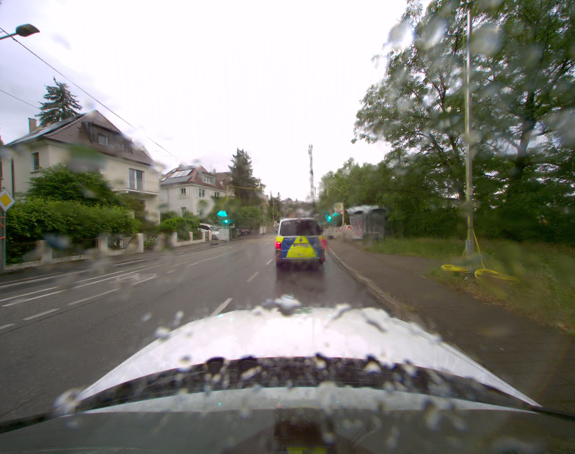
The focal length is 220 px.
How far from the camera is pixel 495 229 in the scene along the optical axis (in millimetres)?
10461

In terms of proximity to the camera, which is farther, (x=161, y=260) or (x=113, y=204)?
(x=113, y=204)

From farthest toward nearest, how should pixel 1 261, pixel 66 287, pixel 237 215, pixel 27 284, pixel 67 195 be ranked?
pixel 237 215, pixel 67 195, pixel 1 261, pixel 27 284, pixel 66 287

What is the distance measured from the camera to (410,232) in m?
18.7

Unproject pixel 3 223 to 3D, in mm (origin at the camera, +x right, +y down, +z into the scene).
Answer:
(-9739, -89, 7267)

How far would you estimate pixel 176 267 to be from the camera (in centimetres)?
843

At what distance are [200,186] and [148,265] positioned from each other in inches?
1141

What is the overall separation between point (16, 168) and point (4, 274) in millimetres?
17870

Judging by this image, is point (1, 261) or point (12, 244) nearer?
point (1, 261)

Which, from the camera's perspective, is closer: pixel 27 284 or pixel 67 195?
pixel 27 284

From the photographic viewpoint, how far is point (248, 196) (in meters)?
48.7

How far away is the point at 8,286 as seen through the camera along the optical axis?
230 inches

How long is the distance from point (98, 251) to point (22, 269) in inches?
125

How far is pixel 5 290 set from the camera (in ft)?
18.1

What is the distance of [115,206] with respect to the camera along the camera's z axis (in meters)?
12.8

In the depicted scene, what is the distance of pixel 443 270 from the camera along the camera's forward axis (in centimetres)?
495

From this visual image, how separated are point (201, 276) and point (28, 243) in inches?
304

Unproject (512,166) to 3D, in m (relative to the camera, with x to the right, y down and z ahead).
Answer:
(12.65, -3.37, 12.33)

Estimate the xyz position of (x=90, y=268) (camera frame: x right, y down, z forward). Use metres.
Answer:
(-7.74, 1.61, 8.28)

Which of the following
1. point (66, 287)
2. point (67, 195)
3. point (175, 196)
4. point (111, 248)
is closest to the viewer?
point (66, 287)

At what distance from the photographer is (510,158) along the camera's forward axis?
38.9ft

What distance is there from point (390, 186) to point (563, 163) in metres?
7.03

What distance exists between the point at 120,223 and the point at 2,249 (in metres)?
5.07
